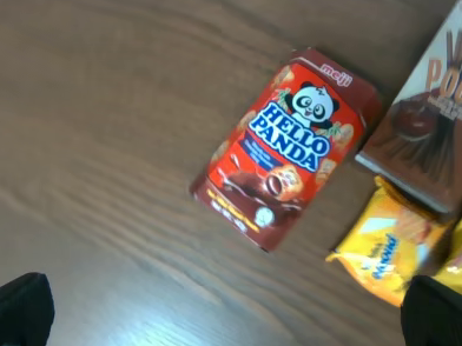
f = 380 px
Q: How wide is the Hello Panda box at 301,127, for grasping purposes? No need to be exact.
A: 76 millimeters.
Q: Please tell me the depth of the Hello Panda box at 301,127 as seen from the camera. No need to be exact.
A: 274 millimeters.
